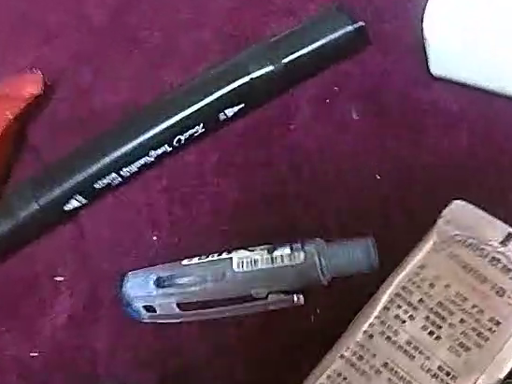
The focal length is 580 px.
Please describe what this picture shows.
A black marker, a translucent bluish pen, a brownish package covered in printed text, and partly visible red and white objects lie on a dark purplish-red surface.

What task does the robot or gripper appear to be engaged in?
Picking up or sorting tabletop items

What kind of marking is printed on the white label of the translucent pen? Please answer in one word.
Barcode

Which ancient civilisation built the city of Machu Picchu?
The Inca civilisation

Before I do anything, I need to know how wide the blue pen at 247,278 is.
1.7 centimetres.

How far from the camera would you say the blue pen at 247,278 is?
14.5 centimetres.

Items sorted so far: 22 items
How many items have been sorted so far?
22 items

